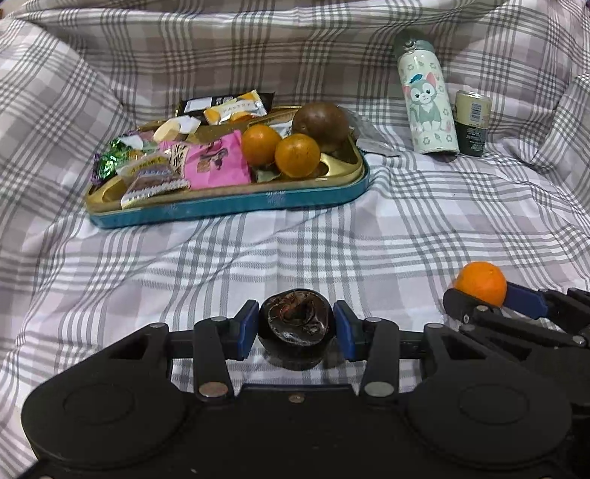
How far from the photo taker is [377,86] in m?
0.37

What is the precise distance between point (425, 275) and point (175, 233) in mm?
213

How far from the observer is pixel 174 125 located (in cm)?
30.0

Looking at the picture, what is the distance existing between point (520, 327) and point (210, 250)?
0.692ft

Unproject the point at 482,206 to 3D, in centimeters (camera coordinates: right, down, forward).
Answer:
(20.4, -3.6, 25.6)

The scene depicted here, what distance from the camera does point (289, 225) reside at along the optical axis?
0.24 m

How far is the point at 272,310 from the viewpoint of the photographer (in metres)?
0.13

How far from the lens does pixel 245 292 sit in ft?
0.62

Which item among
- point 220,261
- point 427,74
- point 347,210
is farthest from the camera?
point 427,74

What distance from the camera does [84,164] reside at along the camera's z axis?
0.898 ft

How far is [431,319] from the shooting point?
6.73 inches

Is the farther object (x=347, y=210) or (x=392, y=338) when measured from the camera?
(x=347, y=210)

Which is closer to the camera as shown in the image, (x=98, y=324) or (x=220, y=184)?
(x=98, y=324)

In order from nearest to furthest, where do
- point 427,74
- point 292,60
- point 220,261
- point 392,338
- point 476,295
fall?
point 392,338
point 476,295
point 220,261
point 427,74
point 292,60

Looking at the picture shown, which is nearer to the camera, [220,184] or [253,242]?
[253,242]

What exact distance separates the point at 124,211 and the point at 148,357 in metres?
0.21

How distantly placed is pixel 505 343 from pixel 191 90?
450 mm

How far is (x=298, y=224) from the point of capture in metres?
0.23

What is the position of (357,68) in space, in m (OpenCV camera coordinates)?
(0.092, -0.256, 0.357)

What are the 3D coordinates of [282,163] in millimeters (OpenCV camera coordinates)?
(-10, -62, 224)

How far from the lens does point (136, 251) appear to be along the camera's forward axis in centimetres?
22.1

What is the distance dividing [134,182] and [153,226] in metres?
0.05

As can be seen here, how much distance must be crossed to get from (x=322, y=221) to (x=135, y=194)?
0.531ft
